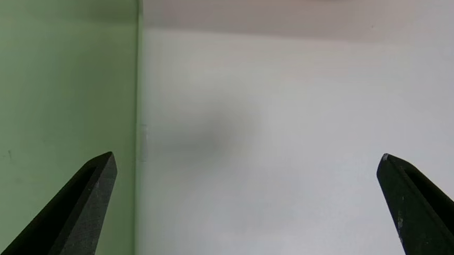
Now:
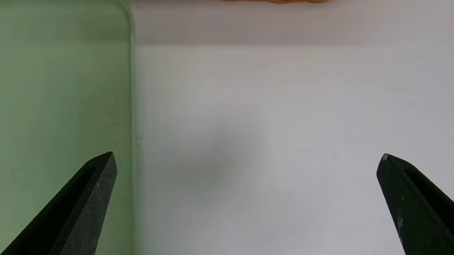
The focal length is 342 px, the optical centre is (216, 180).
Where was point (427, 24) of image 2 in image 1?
[442, 23]
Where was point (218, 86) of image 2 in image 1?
[227, 76]
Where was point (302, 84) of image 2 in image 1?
[312, 79]
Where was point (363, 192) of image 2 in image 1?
[366, 191]
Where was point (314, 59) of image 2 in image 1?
[326, 53]
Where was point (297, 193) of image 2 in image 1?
[301, 189]
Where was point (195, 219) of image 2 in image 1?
[198, 210]
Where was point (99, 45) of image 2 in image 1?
[105, 26]
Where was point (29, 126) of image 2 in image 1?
[29, 107]
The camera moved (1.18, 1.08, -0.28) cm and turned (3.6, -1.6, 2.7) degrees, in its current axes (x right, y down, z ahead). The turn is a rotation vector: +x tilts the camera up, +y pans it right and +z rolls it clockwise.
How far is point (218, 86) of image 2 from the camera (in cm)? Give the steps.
Match in image 1: (227, 76)
Lens distortion: small
Corrected for the turn = (227, 76) rotated by (-3.6, 1.6, -2.7) degrees = (232, 98)
Disparity in x = 232 - 218 = 14 px
Pixels from centre = 232 - 216 = 16 px
Depth = (focal length * move right - pixels from centre * move ahead) / disparity = (342 * 1.18 - 16 * (-0.28)) / 14 = (403.56 - (-4.48)) / 14 = 408.04 / 14 = 29.1 cm
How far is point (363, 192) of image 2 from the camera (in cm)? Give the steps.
Match in image 1: (366, 191)
Lens distortion: small
Corrected for the turn = (366, 191) rotated by (-3.6, 1.6, -2.7) degrees = (379, 205)
Disparity in x = 379 - 363 = 16 px
Pixels from centre = 379 - 216 = 163 px
Depth = (focal length * move right - pixels from centre * move ahead) / disparity = (342 * 1.18 - 163 * (-0.28)) / 16 = (403.56 - (-45.64)) / 16 = 449.2 / 16 = 28.1 cm
